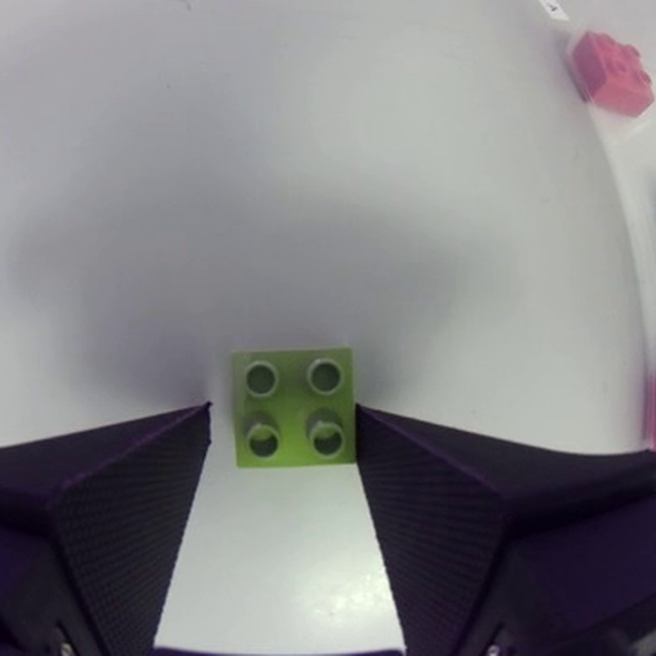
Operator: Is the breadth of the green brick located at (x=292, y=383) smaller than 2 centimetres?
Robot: no
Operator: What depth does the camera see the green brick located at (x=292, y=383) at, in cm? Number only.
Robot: 10.4
